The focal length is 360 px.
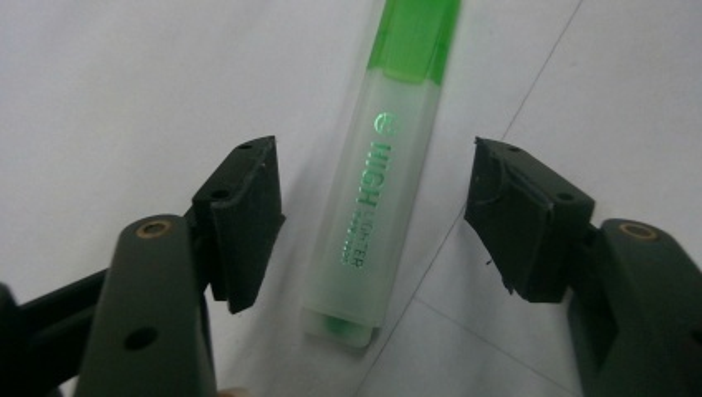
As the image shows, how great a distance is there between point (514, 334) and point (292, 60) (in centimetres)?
11.6

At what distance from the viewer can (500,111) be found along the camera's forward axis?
0.392 ft

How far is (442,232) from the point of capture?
11.6 centimetres

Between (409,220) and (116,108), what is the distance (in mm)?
109

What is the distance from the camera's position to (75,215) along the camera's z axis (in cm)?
12.1

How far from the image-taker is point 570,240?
75 mm

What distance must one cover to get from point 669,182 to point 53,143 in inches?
8.16

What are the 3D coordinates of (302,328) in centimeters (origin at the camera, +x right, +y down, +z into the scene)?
(-1.6, 4.1, 11.4)

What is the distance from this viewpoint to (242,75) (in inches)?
4.92

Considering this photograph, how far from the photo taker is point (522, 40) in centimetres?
12.2

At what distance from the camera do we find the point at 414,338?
112mm

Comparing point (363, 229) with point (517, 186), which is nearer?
point (517, 186)

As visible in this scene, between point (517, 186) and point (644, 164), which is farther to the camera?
point (644, 164)

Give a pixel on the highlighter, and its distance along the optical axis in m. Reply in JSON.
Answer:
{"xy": [376, 182], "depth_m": 0.105}

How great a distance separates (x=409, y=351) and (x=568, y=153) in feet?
0.270

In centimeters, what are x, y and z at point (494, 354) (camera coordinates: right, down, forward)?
(4.4, 4.8, 11.0)

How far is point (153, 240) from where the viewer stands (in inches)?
2.73

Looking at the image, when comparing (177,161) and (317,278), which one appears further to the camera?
(177,161)
